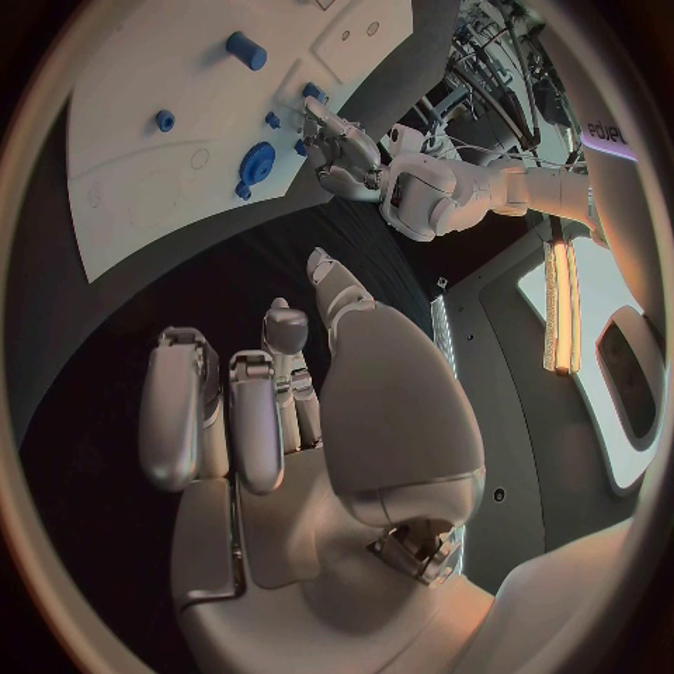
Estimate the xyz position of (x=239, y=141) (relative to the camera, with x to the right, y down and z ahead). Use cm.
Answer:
(-11.6, -19.6, 17.1)

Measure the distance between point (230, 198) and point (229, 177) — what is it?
0.04 m

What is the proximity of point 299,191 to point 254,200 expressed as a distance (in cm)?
18.8

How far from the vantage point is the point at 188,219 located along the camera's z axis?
200 millimetres

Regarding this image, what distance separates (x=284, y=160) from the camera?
28.3 centimetres

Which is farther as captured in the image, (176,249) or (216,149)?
(176,249)

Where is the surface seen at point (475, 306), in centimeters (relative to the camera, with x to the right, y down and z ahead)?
(169.5, -28.0, 184.9)

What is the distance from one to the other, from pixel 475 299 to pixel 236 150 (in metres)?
2.56

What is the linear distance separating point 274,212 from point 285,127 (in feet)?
0.78

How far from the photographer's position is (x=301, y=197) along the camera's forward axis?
49.0 cm

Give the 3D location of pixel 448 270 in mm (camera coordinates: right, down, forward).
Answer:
(1618, -735, 2273)

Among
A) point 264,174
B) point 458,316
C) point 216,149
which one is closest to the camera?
point 216,149

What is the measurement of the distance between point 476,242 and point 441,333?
4.003 ft

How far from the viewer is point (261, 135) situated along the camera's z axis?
19.3cm

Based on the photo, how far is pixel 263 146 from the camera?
0.20 m

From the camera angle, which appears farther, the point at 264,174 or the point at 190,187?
the point at 264,174

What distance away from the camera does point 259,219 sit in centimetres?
40.0

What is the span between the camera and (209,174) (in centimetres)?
17.5

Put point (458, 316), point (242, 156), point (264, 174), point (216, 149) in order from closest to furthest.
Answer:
1. point (216, 149)
2. point (242, 156)
3. point (264, 174)
4. point (458, 316)

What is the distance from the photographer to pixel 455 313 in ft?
6.66

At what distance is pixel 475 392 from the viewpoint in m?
1.35

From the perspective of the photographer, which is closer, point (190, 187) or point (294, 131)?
point (190, 187)

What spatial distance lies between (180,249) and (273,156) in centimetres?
18.8
